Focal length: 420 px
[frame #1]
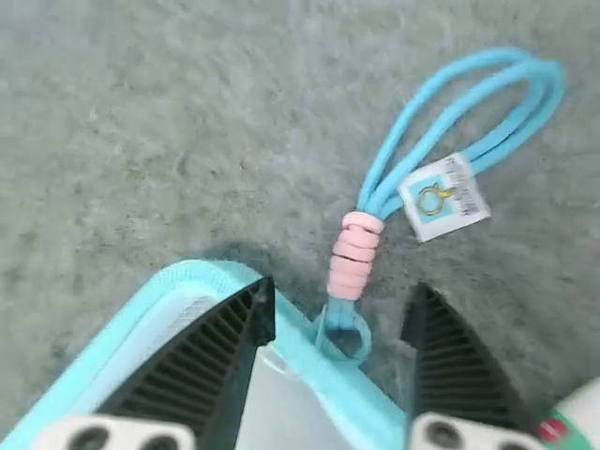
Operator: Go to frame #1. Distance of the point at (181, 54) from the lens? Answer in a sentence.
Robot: I'd say 18.0 centimeters.
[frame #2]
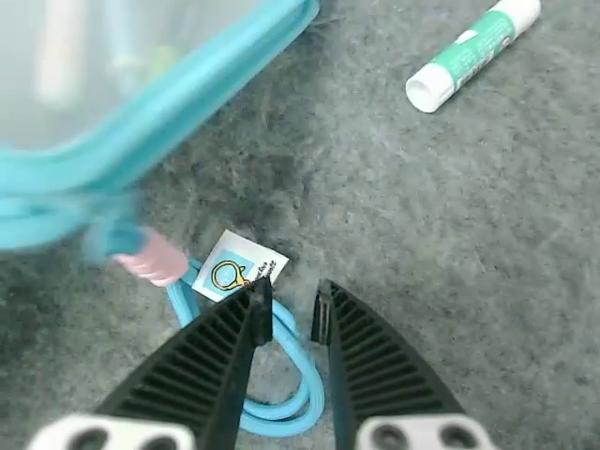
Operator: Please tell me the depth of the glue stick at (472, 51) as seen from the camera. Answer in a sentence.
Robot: It's about 20.7 centimeters away.
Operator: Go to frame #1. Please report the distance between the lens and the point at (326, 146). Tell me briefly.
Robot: About 17.5 centimeters.
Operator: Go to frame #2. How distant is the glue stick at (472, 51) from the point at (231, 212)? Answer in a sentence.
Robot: I get 14.0 centimeters.
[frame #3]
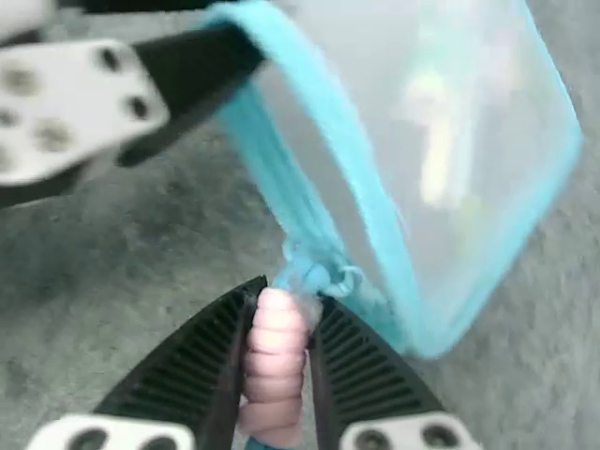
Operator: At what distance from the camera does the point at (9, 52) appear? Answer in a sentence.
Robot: The camera is 7.7 centimeters from the point at (9, 52).
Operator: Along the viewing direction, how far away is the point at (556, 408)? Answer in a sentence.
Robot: I'd estimate 24.7 centimeters.
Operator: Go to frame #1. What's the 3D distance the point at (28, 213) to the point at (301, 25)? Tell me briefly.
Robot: Roughly 13.8 centimeters in a straight line.
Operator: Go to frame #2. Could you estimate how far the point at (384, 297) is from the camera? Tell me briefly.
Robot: 18.8 centimeters or so.
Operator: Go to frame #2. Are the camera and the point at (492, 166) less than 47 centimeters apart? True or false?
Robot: True.
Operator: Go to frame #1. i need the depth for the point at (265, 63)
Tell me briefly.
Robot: Close to 17.9 centimeters.
